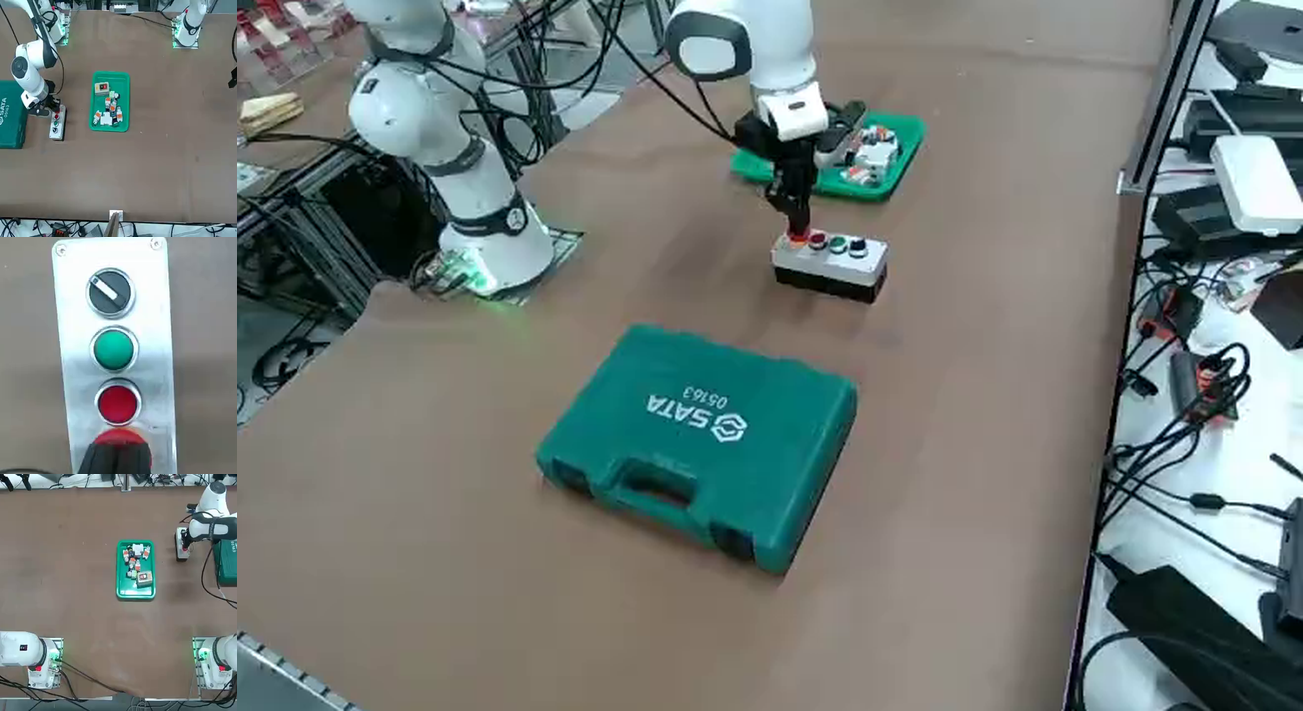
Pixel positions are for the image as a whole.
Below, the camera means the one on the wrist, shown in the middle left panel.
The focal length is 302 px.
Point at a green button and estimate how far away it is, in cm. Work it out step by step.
Pixel: (114, 347)
Edge pixels: (113, 329), (113, 370)
Size in pixels = 370 - 329 = 41 px
True size ≈ 2.4 cm
Distance from the camera = focal length * true size / size in pixels = 302 * 2.4 / 41 = 17.7 cm
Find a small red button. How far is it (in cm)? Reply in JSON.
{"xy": [117, 402], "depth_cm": 18.3}
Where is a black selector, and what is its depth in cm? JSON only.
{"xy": [109, 293], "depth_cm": 17.3}
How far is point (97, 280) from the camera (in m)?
0.172
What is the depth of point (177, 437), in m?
0.267
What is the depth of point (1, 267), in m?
0.251
